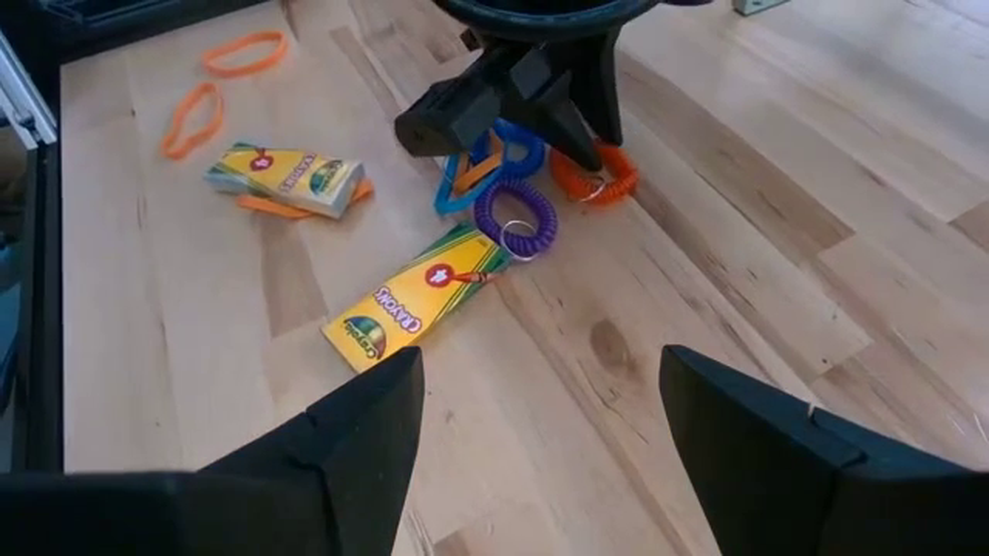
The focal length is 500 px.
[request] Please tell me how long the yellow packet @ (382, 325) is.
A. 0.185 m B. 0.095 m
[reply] B
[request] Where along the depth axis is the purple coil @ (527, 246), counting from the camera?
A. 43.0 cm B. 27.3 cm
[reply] B
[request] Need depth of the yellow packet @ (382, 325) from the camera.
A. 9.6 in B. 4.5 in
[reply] A
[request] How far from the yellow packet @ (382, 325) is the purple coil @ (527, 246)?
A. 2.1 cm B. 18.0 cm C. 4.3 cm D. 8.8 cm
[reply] D
